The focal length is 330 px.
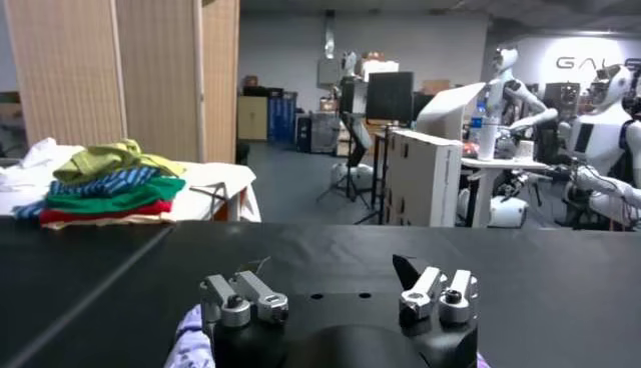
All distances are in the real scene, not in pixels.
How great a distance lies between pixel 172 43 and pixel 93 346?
2127 mm

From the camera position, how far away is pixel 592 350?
339mm

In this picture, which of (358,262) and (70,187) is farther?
(70,187)

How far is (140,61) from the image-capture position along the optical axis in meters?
2.041

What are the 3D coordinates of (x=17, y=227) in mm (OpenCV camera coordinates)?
(-571, 72, 617)

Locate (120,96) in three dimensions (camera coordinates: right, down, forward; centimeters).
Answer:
(-124.2, -57.7, 203.8)

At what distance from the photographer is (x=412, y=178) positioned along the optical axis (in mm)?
1672

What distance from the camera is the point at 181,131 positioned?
7.084ft

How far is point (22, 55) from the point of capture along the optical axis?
1756mm

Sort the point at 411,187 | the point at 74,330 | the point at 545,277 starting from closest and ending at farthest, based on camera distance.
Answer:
the point at 74,330 < the point at 545,277 < the point at 411,187

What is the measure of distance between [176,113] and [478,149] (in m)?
1.799

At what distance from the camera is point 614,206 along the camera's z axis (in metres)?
1.610

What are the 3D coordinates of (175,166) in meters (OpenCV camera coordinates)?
(-0.359, -0.057, 0.818)

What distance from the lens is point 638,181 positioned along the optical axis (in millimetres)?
1614

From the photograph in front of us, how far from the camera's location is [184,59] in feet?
6.777

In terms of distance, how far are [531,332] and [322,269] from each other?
26.8 cm

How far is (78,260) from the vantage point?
1.634 feet

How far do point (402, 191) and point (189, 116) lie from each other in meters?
1.425

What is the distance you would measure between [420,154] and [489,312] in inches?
48.72

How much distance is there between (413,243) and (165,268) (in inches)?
15.95

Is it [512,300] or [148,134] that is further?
[148,134]

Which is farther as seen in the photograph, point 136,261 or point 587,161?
point 587,161

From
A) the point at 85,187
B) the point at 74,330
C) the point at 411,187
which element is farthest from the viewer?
the point at 411,187
